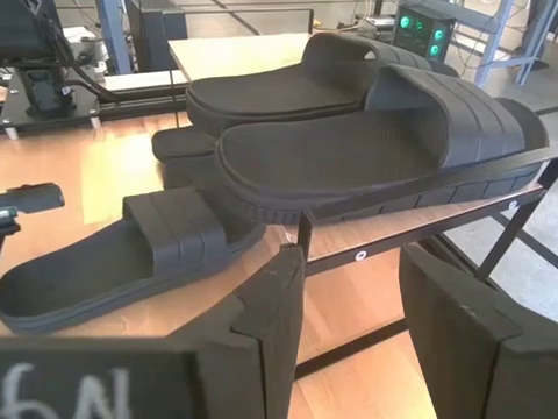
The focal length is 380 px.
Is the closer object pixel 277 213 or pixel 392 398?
pixel 277 213

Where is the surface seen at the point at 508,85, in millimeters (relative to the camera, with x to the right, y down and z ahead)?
(2207, -1193, 3405)

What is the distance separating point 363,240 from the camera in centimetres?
21.5

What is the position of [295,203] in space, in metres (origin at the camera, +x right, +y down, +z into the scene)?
(0.009, -0.003, 0.200)

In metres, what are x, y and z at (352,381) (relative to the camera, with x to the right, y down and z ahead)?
(0.061, 0.140, 0.303)

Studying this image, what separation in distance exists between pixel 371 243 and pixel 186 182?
30.0 centimetres

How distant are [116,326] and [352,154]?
25.4cm

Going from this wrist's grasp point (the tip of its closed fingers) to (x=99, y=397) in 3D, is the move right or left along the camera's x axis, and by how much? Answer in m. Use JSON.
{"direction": "left", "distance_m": 0.038}

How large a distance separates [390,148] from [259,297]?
0.19 m

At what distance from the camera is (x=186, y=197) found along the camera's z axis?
0.41 meters

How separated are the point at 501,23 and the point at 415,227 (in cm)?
348.7

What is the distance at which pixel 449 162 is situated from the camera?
0.21m

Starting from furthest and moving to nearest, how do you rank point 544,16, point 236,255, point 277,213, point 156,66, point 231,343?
point 544,16, point 156,66, point 236,255, point 277,213, point 231,343

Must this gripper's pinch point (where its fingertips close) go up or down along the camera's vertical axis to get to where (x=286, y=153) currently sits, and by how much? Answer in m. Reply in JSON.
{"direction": "up", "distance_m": 0.052}

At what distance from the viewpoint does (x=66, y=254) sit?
1.226 feet

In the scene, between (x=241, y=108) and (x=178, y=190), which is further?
(x=178, y=190)

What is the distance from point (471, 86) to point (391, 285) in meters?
0.21

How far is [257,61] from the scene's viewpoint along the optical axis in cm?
45.4

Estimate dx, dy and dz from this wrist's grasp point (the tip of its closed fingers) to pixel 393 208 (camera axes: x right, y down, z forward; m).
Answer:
(0.049, -0.019, 0.118)

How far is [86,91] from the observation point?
643mm

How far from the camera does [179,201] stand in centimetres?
40.5

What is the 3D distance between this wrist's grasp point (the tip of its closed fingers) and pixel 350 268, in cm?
29.9

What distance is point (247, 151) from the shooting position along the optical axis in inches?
8.82

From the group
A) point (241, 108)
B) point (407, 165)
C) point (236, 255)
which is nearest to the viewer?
point (407, 165)

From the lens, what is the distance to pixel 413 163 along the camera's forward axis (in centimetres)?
22.9

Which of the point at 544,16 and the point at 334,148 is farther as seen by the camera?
the point at 544,16
